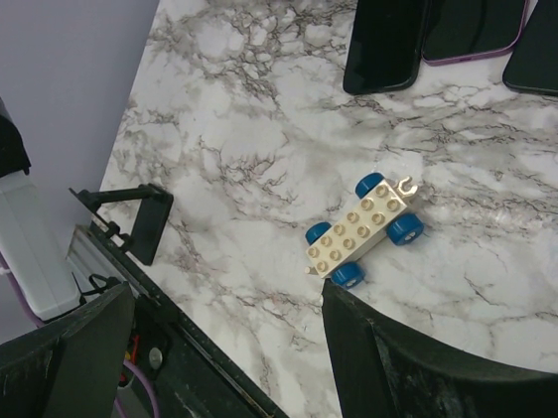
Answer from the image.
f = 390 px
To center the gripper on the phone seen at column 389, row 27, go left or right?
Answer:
right
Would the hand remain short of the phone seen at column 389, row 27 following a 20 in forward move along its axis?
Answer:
no
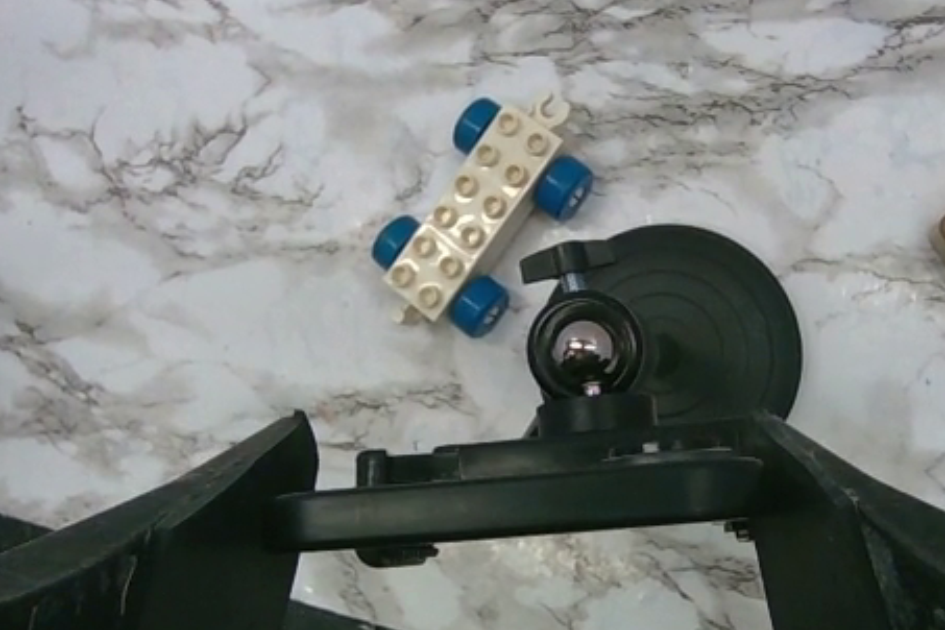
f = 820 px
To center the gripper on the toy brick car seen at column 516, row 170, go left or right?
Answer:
left
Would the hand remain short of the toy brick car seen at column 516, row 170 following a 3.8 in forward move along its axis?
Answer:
yes
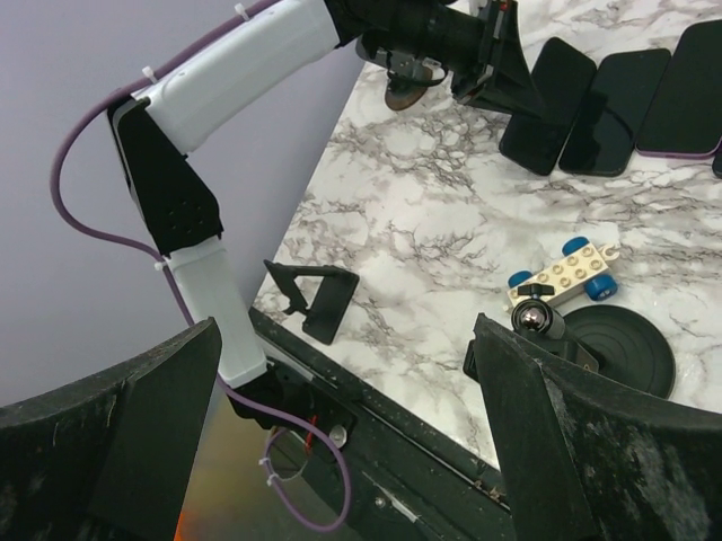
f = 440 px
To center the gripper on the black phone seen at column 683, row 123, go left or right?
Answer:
right
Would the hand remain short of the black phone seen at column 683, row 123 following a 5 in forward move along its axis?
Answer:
yes
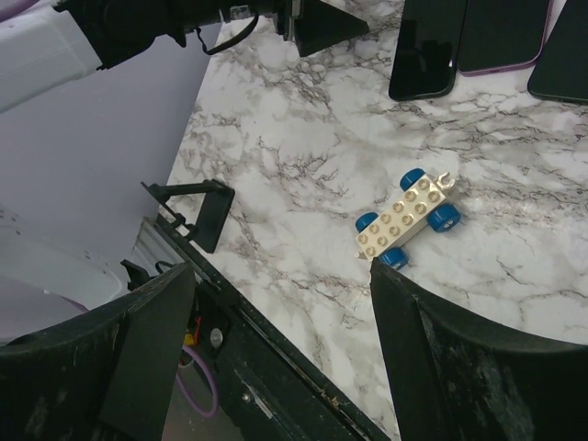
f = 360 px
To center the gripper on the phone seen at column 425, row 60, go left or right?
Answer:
right
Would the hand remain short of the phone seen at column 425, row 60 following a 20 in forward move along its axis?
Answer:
no
